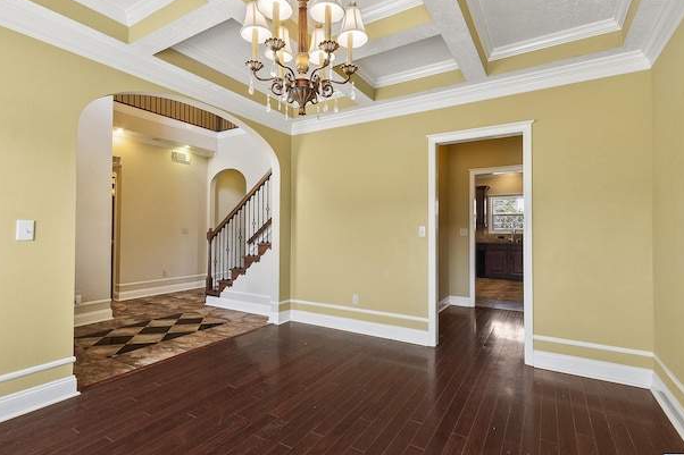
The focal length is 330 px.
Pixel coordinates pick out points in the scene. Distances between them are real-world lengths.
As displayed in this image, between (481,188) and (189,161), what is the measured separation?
7664mm

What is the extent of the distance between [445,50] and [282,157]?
2.56 metres

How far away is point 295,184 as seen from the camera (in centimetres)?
501

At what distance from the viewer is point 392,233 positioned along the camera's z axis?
4.23 m

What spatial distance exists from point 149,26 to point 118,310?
4571mm

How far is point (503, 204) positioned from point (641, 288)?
6.76 meters

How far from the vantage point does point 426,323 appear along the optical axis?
13.1 ft

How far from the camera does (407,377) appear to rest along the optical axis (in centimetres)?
310

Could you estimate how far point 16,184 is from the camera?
7.68ft

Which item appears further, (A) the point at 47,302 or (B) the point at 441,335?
(B) the point at 441,335

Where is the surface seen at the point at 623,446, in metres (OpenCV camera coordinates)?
(1.77, 1.38, 2.15)

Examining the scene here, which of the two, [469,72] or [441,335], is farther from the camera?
[441,335]

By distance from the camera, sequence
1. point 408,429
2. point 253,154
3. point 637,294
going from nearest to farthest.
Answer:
point 408,429
point 637,294
point 253,154

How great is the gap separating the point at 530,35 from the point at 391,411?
3473 millimetres

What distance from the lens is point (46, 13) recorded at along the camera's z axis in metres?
2.36

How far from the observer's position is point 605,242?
313 cm

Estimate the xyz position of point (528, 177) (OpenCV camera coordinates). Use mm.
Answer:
(1913, -514, 3458)

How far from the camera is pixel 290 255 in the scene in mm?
4993

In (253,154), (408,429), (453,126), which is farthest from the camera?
(253,154)

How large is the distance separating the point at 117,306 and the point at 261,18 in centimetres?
550

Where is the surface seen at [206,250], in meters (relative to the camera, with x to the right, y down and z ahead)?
(-3.17, 0.53, 7.67)

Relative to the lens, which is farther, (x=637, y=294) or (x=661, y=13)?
(x=637, y=294)

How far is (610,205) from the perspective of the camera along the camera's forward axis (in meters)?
3.10
